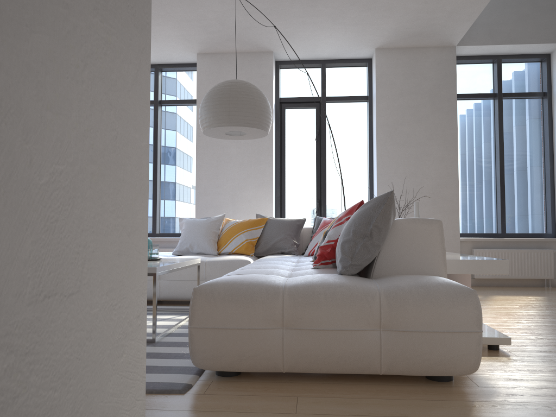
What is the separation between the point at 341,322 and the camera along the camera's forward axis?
2033mm

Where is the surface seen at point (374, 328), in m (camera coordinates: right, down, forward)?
(0.41, 0.51, 2.03)

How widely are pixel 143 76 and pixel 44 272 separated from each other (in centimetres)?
18

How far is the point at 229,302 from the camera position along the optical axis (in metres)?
2.07

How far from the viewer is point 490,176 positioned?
6371 mm

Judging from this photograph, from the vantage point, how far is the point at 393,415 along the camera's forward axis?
1698 mm

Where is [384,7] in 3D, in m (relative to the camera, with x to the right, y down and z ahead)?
(1.11, -2.09, 5.02)

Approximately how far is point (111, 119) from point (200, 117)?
11.9ft

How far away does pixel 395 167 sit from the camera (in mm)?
6011

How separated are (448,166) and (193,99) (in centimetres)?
350

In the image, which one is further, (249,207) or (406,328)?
(249,207)

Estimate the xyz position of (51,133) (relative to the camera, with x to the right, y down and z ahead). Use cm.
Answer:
(-11, -4, 23)

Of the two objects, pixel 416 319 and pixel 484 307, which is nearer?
pixel 416 319

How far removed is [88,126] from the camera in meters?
0.27

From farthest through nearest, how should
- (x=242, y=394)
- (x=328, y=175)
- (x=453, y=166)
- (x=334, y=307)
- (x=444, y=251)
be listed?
(x=328, y=175)
(x=453, y=166)
(x=444, y=251)
(x=334, y=307)
(x=242, y=394)

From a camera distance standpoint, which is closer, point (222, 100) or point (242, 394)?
point (242, 394)

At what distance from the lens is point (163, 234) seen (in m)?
6.53

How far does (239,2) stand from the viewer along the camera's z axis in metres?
4.90

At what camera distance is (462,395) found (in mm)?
1912

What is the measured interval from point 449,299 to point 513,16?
535 cm

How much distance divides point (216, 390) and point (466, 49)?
5.66 m

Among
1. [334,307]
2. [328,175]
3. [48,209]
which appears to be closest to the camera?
[48,209]

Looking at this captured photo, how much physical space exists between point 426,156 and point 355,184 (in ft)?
3.29
